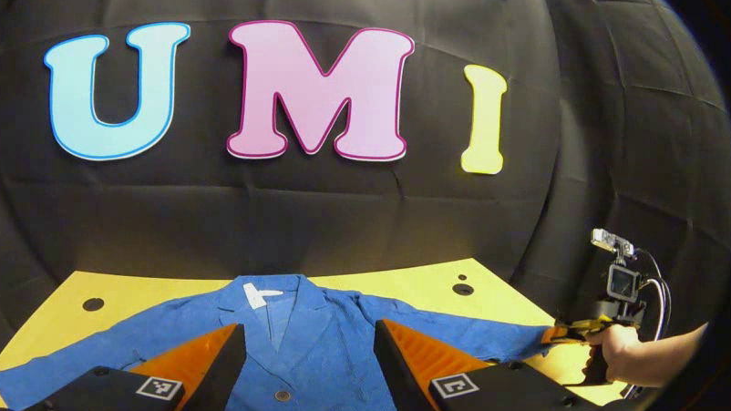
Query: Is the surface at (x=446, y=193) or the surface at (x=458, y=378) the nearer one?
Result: The surface at (x=458, y=378)
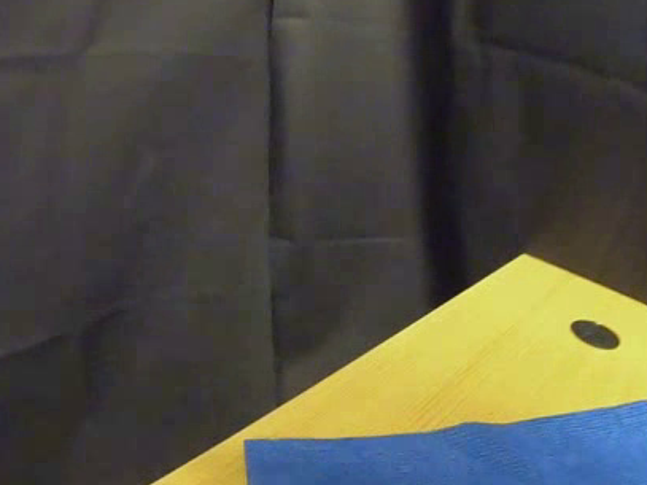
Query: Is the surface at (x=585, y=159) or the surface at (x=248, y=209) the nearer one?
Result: The surface at (x=585, y=159)
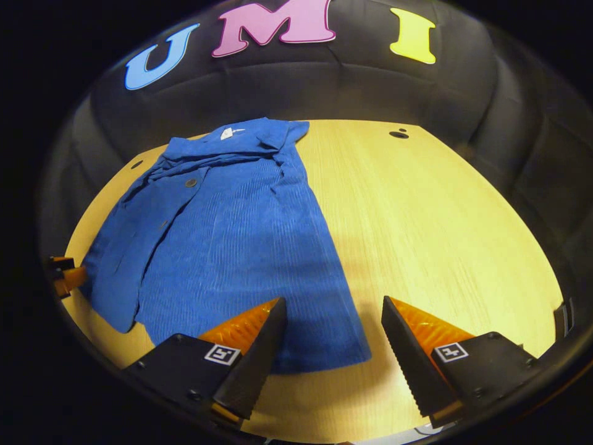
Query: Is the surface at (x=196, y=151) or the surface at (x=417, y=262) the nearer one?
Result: The surface at (x=417, y=262)
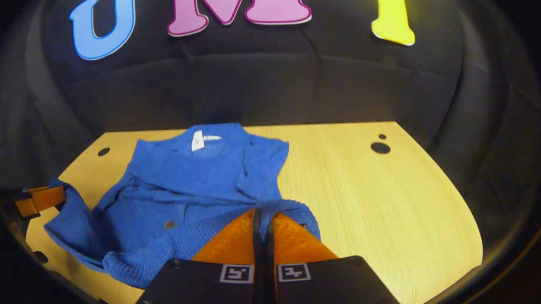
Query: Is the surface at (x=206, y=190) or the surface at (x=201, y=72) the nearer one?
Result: The surface at (x=206, y=190)
